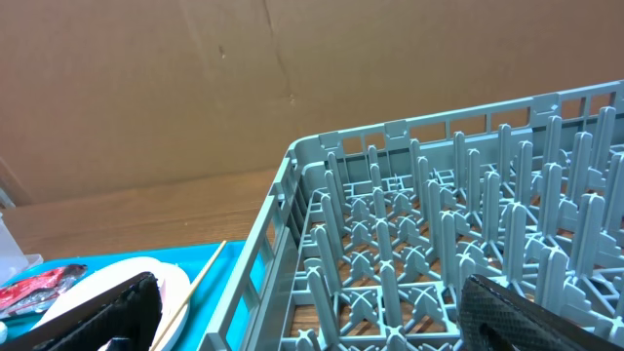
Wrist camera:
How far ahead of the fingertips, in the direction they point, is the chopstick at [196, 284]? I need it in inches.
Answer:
Approx. 7.4 in.
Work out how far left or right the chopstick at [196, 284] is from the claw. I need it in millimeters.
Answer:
Left by 123 mm.
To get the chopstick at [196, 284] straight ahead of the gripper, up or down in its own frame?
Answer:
Down.
